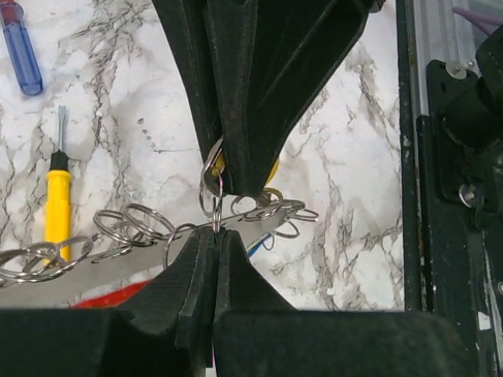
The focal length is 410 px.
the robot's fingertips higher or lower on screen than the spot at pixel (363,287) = higher
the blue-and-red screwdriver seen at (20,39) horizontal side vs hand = left
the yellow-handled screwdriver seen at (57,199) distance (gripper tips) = 211 millimetres
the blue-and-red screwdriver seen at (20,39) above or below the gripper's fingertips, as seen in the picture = above
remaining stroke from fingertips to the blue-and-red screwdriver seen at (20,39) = 255 millimetres
